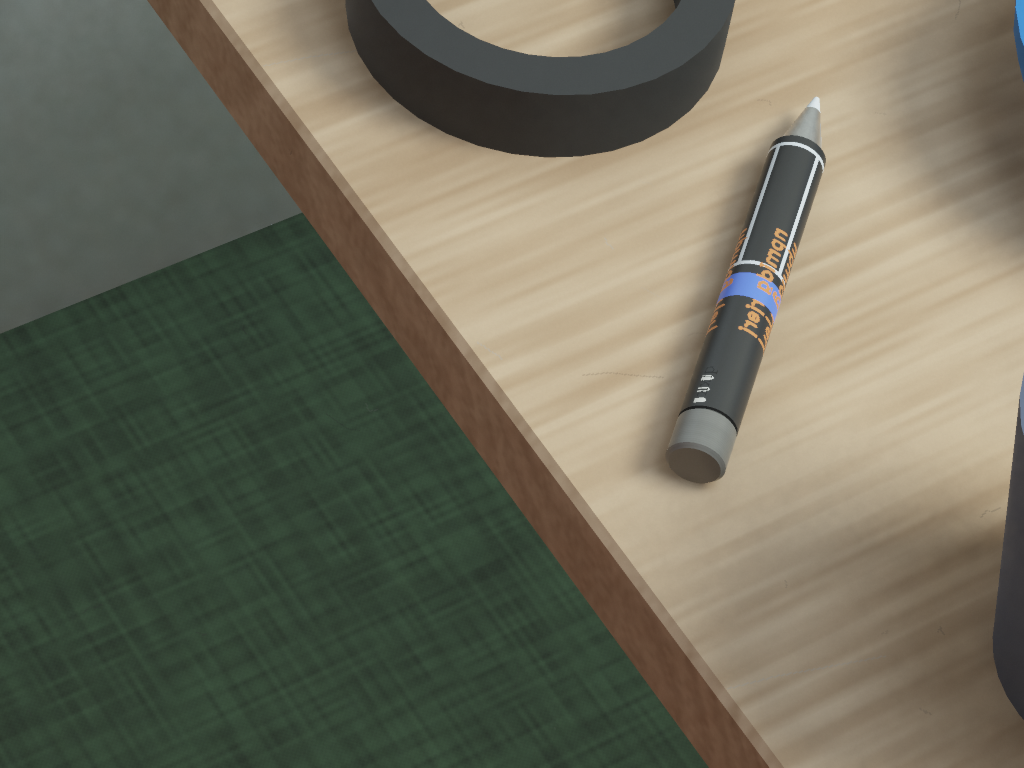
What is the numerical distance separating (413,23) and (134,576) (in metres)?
0.687

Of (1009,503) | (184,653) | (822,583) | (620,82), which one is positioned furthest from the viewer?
(184,653)

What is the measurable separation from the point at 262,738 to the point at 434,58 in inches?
26.04

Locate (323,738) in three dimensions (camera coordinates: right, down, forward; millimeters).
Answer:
(-80, 151, 1520)

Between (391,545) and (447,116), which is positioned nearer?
(447,116)

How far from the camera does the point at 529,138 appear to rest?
2.998 feet

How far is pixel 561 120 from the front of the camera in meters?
0.908

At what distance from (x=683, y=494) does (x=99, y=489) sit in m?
0.761

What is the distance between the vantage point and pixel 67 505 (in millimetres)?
1578

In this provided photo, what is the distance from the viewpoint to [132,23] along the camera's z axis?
151.8 centimetres

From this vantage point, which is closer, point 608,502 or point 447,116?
point 608,502

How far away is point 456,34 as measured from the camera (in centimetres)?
90.9

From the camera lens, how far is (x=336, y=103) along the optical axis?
3.027 ft

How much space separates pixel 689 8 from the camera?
36.36 inches

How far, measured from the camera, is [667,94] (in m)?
0.917

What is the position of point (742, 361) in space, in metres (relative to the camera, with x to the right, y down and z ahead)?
(0.056, -0.005, 0.867)

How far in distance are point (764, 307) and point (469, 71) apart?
9.7 centimetres
